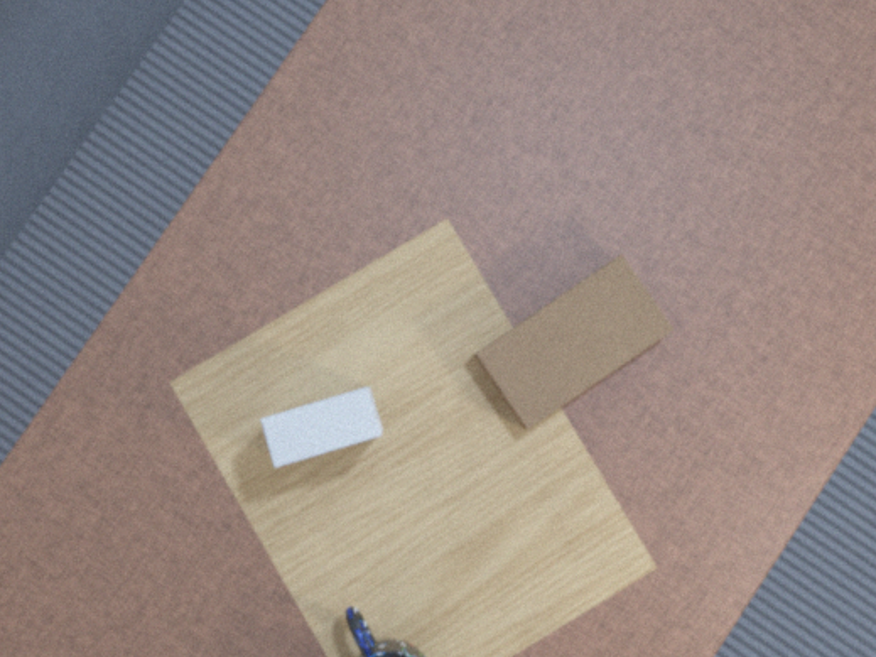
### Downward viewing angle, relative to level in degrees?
87

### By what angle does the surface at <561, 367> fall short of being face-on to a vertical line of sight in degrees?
0

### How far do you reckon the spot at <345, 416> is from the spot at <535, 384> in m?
0.177

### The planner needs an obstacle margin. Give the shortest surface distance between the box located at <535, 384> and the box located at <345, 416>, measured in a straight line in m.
0.090

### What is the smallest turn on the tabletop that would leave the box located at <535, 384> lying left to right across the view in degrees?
34

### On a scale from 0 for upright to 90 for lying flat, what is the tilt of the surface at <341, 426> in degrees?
90

